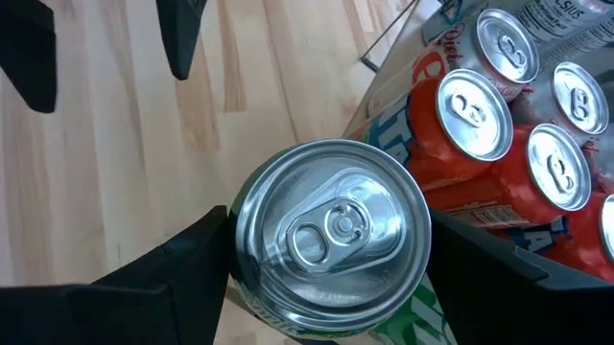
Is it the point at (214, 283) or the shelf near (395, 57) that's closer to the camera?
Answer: point at (214, 283)
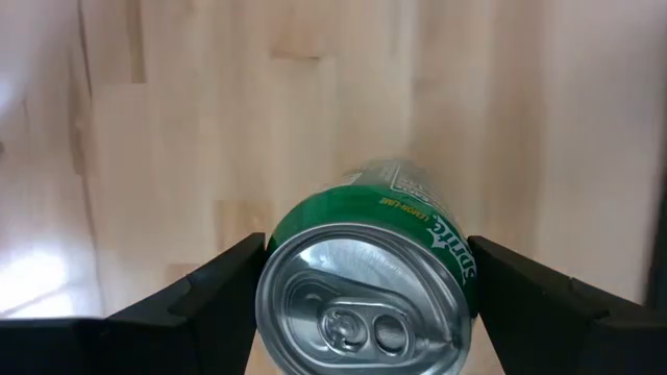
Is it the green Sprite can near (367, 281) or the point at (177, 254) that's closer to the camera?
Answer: green Sprite can near (367, 281)
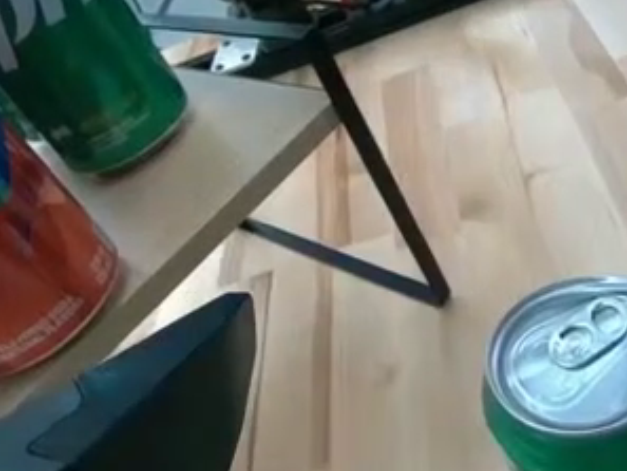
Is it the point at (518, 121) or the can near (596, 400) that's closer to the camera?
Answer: can near (596, 400)
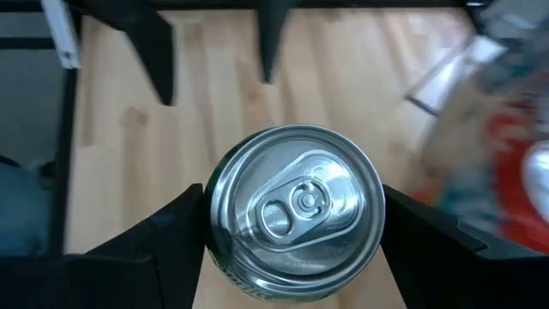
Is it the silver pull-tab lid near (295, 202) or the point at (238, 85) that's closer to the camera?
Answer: silver pull-tab lid near (295, 202)
